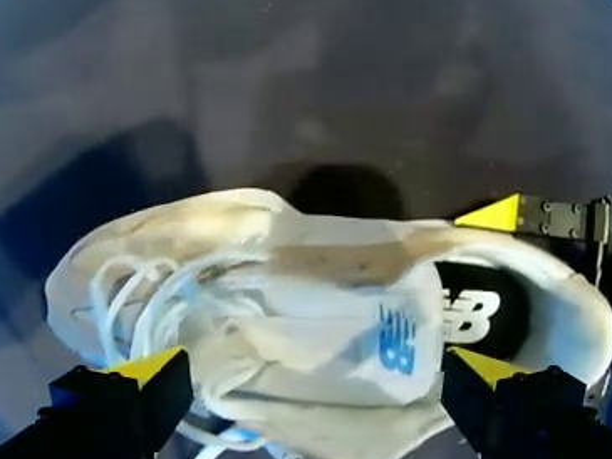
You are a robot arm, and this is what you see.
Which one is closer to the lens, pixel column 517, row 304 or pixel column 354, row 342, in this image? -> pixel column 354, row 342
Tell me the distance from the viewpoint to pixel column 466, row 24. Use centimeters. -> 20.5 centimetres
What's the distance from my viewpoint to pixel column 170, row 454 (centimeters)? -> 22.0 centimetres
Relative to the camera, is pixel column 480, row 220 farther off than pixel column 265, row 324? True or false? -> true
